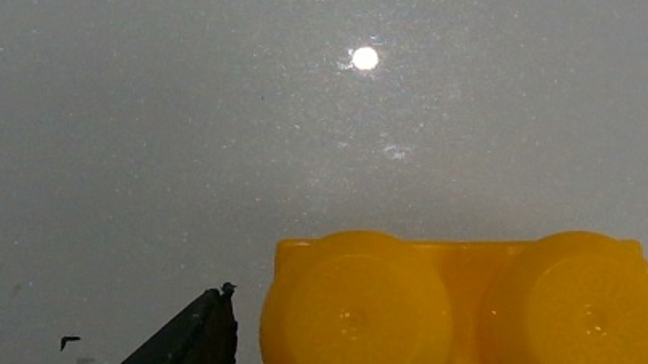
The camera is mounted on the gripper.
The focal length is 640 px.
How far does the yellow block at column 467, row 335 sit from the gripper fingertips?
=> 1.2cm
